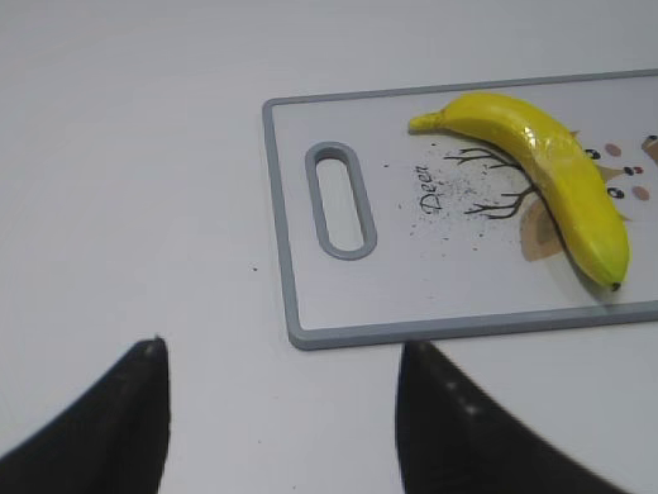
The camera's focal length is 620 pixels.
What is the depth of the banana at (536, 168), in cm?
44.0
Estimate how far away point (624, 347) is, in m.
0.371
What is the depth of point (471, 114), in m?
0.462
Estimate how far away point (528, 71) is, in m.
0.535
